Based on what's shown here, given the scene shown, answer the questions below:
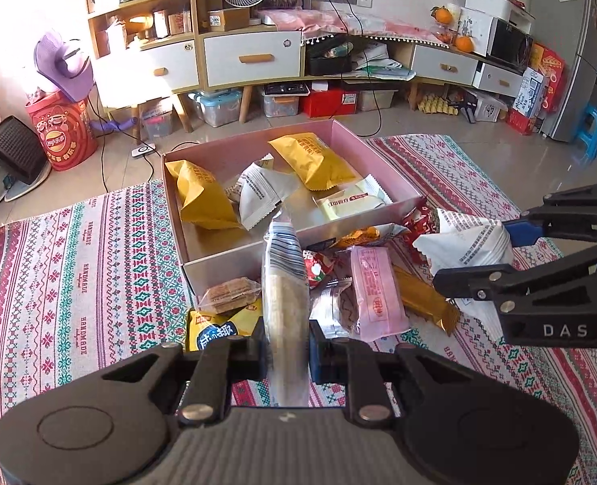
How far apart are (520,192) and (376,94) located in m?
0.802

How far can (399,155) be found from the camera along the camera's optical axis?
44.3cm

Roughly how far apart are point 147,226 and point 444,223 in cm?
30.3

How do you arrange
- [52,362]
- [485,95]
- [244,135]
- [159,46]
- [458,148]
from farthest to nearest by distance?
[485,95], [159,46], [458,148], [244,135], [52,362]

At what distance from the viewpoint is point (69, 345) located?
20.6cm

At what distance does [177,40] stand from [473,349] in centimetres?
113.8

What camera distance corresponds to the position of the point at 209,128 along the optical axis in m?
1.134

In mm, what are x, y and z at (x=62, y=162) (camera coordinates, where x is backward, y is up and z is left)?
(-929, 348, 976)

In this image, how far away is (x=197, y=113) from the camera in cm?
115.3

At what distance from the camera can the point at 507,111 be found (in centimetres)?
149.2

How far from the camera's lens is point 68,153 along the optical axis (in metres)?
0.922

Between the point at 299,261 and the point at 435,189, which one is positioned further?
the point at 435,189

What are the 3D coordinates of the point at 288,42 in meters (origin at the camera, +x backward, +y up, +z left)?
(-0.937, 0.745, 0.030)

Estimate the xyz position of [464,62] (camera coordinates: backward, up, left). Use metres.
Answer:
(-1.183, 0.949, -0.876)

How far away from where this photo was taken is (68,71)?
70.8cm

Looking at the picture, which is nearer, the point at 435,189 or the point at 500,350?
the point at 500,350

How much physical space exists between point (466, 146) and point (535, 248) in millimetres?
1152

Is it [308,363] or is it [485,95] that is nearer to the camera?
[308,363]

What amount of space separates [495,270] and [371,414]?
0.110m

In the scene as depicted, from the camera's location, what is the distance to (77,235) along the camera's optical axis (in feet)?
0.969

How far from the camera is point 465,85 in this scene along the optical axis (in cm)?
131.0

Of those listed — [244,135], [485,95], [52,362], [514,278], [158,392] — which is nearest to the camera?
[158,392]

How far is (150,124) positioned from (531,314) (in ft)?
4.114
